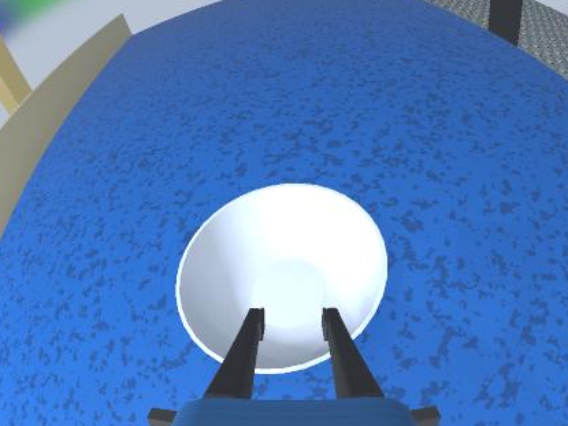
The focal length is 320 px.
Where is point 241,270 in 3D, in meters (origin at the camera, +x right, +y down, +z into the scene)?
(-0.036, 0.049, 0.267)

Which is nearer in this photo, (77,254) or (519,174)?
(519,174)

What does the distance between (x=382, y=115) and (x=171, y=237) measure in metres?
0.29

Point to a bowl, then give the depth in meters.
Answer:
[282, 273], 0.262 meters

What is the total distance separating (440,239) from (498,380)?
129mm

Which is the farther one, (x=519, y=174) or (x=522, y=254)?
(x=519, y=174)

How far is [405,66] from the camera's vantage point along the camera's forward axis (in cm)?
45.4

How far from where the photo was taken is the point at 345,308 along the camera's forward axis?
0.725ft

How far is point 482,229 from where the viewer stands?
0.24 meters

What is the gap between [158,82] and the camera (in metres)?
0.65

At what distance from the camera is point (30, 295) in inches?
12.50

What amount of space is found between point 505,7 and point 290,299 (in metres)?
2.80

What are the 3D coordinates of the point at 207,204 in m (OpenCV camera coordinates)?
(-0.084, -0.009, 0.342)

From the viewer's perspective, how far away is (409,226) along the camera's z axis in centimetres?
26.6

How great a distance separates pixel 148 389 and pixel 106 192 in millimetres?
297

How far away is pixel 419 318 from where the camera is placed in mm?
213

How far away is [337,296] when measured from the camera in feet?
0.77
